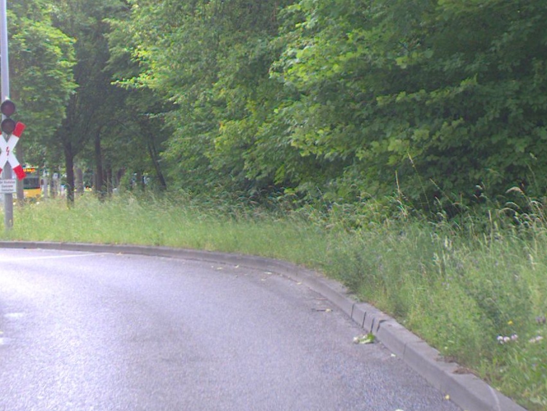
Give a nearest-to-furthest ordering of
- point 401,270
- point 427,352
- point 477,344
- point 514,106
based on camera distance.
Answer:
point 477,344
point 427,352
point 401,270
point 514,106

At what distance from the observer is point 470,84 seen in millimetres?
24451

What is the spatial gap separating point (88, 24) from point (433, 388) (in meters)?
49.9

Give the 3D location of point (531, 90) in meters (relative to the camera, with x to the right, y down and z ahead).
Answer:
(2.83, -1.25, 24.25)

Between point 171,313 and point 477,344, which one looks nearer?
point 477,344

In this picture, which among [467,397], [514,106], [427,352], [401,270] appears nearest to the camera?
[467,397]

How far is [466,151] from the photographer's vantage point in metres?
26.2

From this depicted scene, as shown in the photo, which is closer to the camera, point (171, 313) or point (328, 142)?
point (171, 313)

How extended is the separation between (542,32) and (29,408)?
11783mm

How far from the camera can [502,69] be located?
24.6 meters

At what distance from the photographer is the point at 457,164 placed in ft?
84.0

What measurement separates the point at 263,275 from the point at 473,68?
4124 mm

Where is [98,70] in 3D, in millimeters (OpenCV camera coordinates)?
(-5003, -3845, 63260)

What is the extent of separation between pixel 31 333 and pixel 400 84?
24.6 ft

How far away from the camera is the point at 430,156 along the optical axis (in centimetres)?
2508

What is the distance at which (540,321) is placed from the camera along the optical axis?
14.2m

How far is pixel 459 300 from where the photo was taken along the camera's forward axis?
1763 cm

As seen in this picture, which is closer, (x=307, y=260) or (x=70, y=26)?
(x=307, y=260)

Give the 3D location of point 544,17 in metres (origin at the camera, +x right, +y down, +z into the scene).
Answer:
(2.99, -2.06, 24.36)

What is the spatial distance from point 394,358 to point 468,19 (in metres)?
9.14

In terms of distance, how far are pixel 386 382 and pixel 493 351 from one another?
2.47 ft

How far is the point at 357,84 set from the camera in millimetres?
26532

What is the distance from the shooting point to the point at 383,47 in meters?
24.9
